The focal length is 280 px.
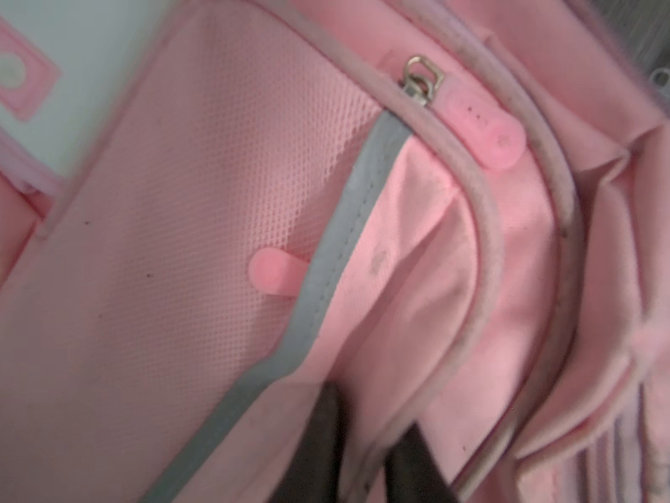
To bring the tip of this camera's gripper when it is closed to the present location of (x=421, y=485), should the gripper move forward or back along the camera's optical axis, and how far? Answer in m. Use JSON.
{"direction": "back", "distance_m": 0.038}

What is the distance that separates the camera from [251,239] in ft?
0.281

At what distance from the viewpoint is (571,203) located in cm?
7.1

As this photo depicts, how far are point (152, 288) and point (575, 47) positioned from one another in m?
0.139

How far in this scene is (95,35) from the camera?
9.5 cm

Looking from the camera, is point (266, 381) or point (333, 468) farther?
point (266, 381)

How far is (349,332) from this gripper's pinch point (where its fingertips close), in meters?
0.028

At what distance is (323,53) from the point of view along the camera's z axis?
6.8 centimetres

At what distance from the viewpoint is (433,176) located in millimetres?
68

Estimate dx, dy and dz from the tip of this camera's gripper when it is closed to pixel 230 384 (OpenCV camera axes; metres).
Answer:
(-0.041, -0.007, 0.001)

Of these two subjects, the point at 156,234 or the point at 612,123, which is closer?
the point at 612,123

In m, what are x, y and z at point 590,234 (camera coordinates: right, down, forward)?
(0.071, -0.005, 0.072)

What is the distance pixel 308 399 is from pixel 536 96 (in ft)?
0.347

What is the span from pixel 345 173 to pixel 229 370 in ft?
0.228

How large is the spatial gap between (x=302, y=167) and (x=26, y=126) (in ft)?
0.339

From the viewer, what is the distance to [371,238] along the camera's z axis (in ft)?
0.249

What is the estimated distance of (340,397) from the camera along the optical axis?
8.4cm

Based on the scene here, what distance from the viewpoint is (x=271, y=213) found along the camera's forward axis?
0.082 meters

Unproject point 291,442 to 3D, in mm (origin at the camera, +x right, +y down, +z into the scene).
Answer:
(-13, 57, 94)

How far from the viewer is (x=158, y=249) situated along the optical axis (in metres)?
0.096

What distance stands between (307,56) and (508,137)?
0.055 meters

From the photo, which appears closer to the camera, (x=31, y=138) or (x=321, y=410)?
(x=321, y=410)

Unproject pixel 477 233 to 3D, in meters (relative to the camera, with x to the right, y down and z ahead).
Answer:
(0.037, -0.004, 0.069)

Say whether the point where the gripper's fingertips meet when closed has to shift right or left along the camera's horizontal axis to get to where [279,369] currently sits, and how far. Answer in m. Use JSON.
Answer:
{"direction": "left", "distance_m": 0.025}

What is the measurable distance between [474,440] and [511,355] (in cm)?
2.8
